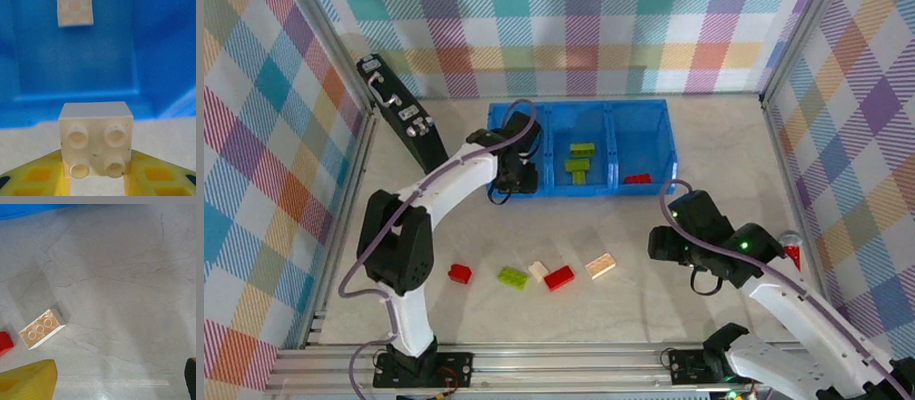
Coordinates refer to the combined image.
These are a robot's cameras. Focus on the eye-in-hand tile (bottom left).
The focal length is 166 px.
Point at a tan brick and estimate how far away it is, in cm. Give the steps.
Location: (42, 328)
Endpoints: (24, 342), (60, 315)
Size in pixels = √((60 − 24)² + (342 − 315)²) = 45 px
True size ≈ 6.8 cm
Distance = focal length × true size / size in pixels = 166 × 6.8 / 45 = 25.1 cm
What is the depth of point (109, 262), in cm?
25.8
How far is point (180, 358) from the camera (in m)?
0.24
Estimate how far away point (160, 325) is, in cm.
24.2
